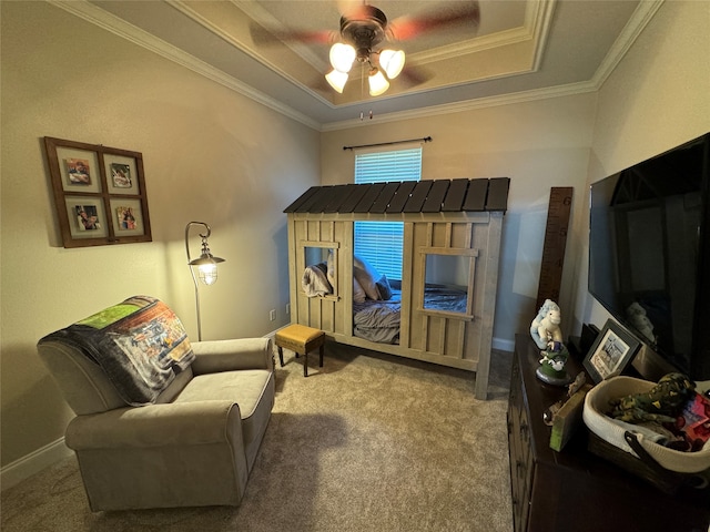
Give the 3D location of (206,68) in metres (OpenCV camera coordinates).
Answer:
(-1.23, -1.64, 2.31)

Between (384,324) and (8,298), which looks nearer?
(8,298)

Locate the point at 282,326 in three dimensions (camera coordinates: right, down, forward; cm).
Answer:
(-89, 74, 339)

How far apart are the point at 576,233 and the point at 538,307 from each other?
802 millimetres

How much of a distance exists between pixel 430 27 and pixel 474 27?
35 cm

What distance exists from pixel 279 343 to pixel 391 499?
1576mm

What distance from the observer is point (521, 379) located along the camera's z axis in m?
1.40

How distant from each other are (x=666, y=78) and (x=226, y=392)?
2911 millimetres

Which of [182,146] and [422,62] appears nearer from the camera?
[182,146]

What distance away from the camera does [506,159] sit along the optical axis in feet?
9.44

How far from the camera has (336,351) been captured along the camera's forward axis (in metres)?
3.06

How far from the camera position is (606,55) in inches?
82.2

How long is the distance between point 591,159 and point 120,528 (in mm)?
4122

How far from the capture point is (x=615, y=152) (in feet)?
6.61

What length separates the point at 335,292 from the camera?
270 cm

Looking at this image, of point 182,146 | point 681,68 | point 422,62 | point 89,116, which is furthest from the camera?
point 422,62

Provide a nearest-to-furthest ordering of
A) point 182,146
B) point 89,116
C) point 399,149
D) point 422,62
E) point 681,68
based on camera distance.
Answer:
point 681,68, point 89,116, point 182,146, point 422,62, point 399,149

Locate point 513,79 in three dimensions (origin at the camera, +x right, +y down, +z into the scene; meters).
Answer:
(1.39, -1.64, 2.45)

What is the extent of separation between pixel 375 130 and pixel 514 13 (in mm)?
1667

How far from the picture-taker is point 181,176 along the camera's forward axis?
226cm

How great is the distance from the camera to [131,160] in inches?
75.4

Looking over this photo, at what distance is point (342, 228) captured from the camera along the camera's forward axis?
256 cm
